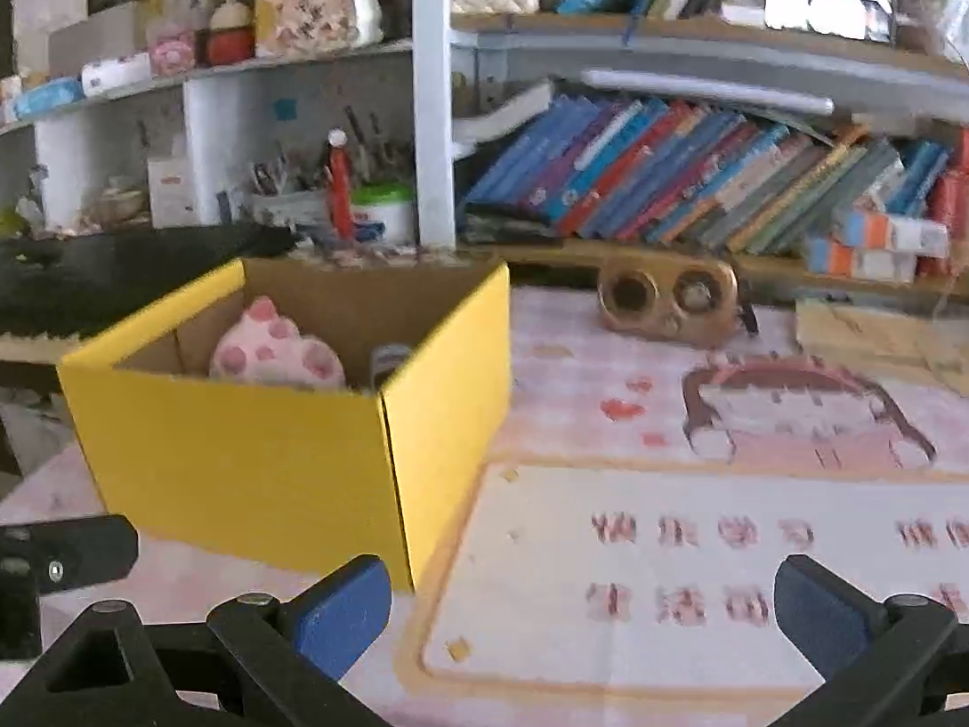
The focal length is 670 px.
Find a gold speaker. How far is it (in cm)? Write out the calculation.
Pixel: (650, 294)
Opposite edges: (598, 290), (739, 307)
Size in pixels = √((739 - 598)² + (307 - 290)²) = 142 px
Real size ≈ 13.9 cm
Depth = focal length × real size / size in pixels = 670 × 13.9 / 142 = 65.6 cm
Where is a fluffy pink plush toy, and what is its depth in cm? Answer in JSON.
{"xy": [265, 350], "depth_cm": 46.1}
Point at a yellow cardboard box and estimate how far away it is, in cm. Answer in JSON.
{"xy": [294, 479], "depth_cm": 31.3}
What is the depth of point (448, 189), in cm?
76.3
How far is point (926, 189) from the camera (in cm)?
76.4
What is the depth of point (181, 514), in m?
0.344
